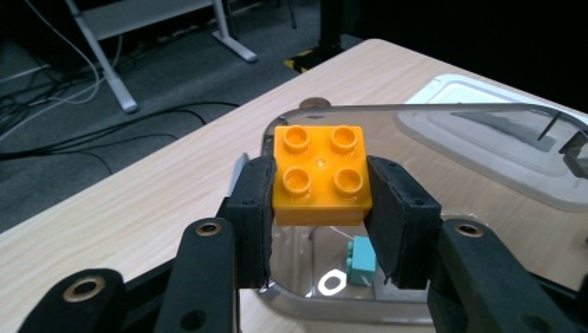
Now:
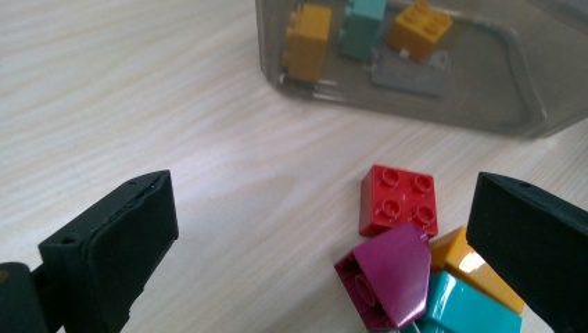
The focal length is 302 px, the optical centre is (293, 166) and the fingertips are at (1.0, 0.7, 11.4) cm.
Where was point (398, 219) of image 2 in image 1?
out of view
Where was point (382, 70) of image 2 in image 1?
[381, 291]
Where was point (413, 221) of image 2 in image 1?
out of view
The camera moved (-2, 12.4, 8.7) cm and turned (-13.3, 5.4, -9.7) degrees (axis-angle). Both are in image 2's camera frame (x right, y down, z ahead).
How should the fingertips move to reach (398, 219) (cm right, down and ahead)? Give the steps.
Same point in image 1: out of view, so can't triangulate
Depth by eye ≈ 13.9 cm
Right of the camera = (x - centre x) · depth / focal length = (398 - 293) · 13.9 / 302 = 4.8 cm
Down from the camera = (y - centre y) · depth / focal length = (219 - 166) · 13.9 / 302 = 2.4 cm
Offset = (right, down, depth) - fingertips = (4.8, 2.4, 13.9) - (1.0, 0.7, 11.4) = (3.8, 1.7, 2.5) cm
Is that point where the fingertips would close? no
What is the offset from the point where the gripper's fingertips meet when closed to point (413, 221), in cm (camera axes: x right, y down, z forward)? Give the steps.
Same point in image 1: out of view, so can't triangulate
Depth by eye ≈ 13.9 cm
Right of the camera = (x - centre x) · depth / focal length = (413 - 293) · 13.9 / 302 = 5.5 cm
Down from the camera = (y - centre y) · depth / focal length = (221 - 166) · 13.9 / 302 = 2.5 cm
Offset = (right, down, depth) - fingertips = (5.5, 2.5, 13.9) - (1.0, 0.7, 11.4) = (4.5, 1.8, 2.5) cm
Is that point where the fingertips would close? no
